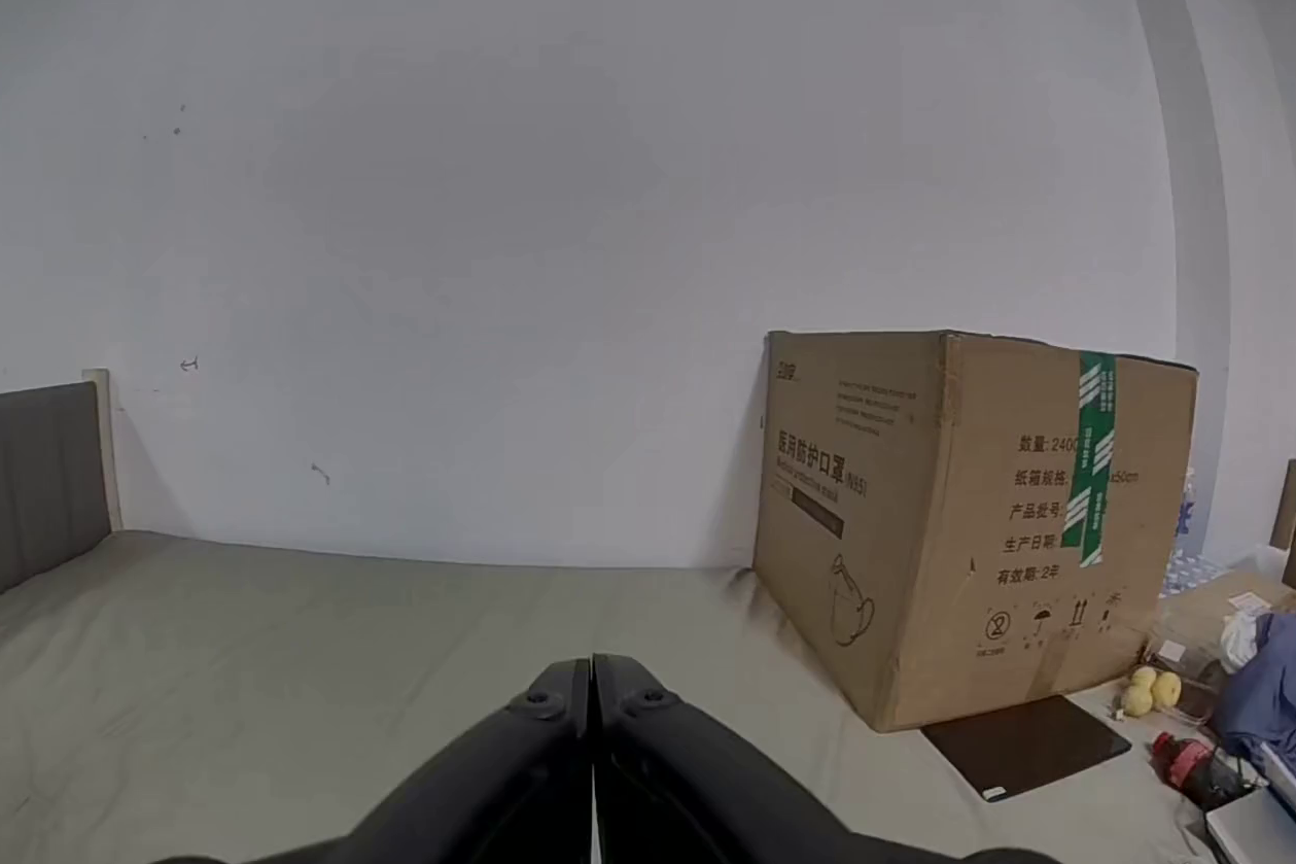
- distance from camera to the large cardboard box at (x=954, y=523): 58.1 centimetres
